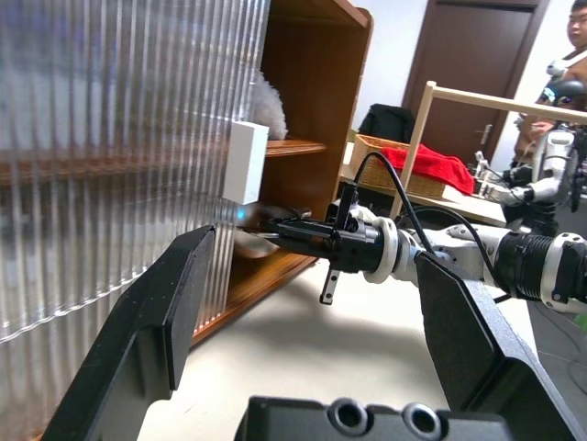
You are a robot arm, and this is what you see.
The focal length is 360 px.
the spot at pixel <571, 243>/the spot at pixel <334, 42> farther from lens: spot at pixel <334, 42>
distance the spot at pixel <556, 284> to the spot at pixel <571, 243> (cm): 3.9
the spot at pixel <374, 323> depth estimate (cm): 40.8
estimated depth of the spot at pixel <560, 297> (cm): 31.9
